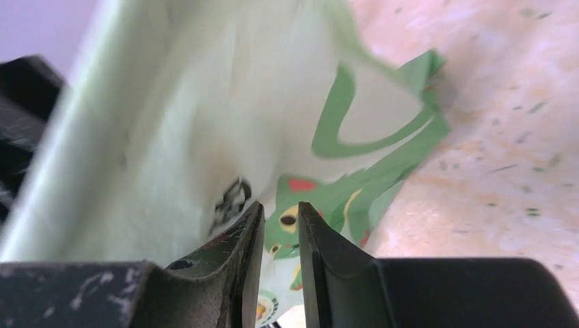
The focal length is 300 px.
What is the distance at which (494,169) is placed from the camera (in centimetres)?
21.9

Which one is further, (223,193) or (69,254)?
(223,193)

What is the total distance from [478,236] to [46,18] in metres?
0.607

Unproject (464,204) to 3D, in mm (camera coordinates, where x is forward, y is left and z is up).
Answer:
(232, -138, -30)

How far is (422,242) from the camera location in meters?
0.252

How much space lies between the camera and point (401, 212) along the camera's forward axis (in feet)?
0.860

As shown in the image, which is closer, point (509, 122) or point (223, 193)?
point (223, 193)

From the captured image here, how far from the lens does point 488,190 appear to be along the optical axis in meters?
0.221

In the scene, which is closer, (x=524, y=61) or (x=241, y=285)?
(x=241, y=285)

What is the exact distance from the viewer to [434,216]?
245mm

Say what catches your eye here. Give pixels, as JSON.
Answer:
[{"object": "bag", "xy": [205, 123]}]

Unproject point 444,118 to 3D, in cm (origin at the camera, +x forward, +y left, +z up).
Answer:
(23.7, -12.5, 3.8)

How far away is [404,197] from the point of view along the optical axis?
260mm

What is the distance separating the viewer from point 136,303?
0.105 feet

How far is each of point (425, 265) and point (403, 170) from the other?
0.767ft

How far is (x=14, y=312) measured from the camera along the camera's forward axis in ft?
0.100

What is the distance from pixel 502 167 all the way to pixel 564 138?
3.9 cm

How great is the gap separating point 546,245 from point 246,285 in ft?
0.720
